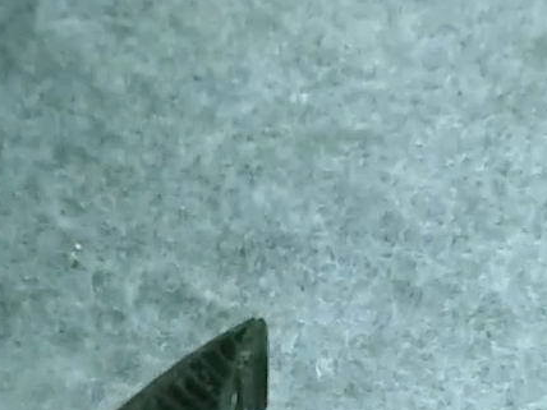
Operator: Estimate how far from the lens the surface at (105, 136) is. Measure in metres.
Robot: 0.149 m.
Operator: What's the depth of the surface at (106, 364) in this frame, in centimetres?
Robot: 14.8 cm.
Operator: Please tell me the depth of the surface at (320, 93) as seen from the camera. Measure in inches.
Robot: 5.9 in.
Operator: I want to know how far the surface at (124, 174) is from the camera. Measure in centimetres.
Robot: 14.9 cm.
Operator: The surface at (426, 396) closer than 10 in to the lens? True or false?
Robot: True.
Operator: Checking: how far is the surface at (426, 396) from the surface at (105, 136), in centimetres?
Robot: 10.7 cm.
